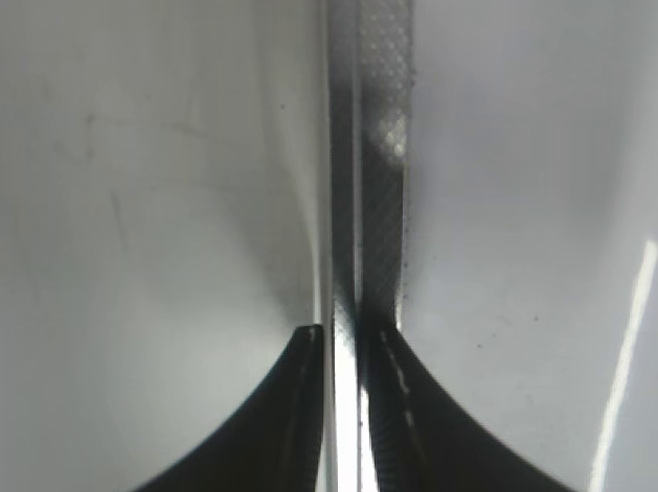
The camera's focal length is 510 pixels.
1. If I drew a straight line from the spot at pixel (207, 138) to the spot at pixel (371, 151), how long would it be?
3.1 centimetres
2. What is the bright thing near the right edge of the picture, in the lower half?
A thin white streak, perhaps a reflection
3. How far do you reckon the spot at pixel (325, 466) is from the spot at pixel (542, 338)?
5.7 centimetres
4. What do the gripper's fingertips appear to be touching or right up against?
A long, narrow strip
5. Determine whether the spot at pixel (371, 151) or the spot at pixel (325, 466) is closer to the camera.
the spot at pixel (371, 151)
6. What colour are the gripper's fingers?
The gripper's fingers are black.
